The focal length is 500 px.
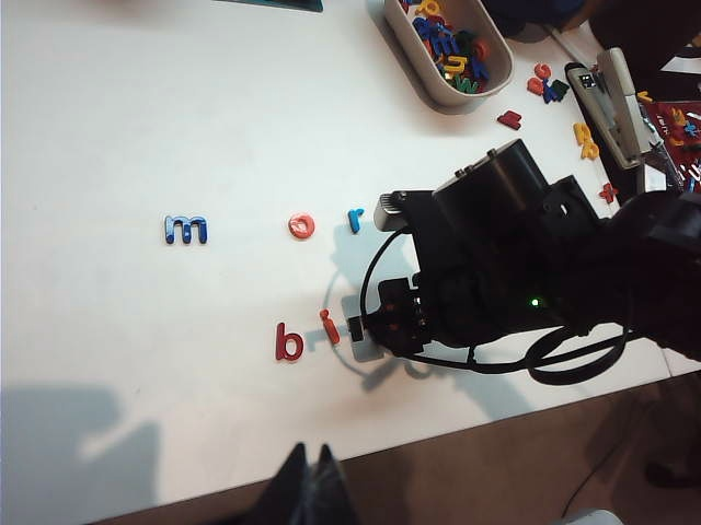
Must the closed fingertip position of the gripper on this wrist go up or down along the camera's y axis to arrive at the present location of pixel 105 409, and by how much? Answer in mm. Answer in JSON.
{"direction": "down", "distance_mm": 70}

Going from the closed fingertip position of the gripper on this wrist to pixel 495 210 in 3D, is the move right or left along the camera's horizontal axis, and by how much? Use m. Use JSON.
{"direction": "right", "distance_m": 0.084}

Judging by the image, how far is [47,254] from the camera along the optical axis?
389mm

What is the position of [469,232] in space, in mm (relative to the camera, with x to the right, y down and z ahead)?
(64, -18, 289)

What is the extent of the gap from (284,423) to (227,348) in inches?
3.08

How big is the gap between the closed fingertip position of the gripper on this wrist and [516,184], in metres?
0.213

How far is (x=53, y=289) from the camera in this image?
38.2cm

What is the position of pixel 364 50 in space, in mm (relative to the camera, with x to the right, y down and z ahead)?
(5, -251, 587)

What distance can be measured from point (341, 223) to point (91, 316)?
23.3 cm

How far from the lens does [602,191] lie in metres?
0.655

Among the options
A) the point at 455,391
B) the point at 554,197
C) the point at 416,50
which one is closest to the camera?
the point at 554,197

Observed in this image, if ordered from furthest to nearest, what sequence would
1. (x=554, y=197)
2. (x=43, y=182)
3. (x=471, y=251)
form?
(x=43, y=182), (x=471, y=251), (x=554, y=197)

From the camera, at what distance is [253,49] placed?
528mm

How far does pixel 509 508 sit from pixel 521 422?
8.77 inches

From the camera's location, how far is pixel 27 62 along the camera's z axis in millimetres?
434

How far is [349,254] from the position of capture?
487mm

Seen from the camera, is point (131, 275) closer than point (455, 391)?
Yes

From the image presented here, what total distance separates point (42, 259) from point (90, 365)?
92mm

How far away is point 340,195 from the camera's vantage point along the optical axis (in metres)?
0.506

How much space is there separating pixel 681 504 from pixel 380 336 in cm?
160.6

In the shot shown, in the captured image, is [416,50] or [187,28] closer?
[187,28]

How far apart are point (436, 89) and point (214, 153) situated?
267 millimetres

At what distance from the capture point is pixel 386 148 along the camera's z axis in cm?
54.9

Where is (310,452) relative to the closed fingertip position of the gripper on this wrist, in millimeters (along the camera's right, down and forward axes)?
(-31, 118, 316)

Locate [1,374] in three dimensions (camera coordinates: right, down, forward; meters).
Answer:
(-0.253, 0.078, 0.352)

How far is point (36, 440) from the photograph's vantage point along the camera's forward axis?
0.346 meters

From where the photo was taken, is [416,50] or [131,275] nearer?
[131,275]
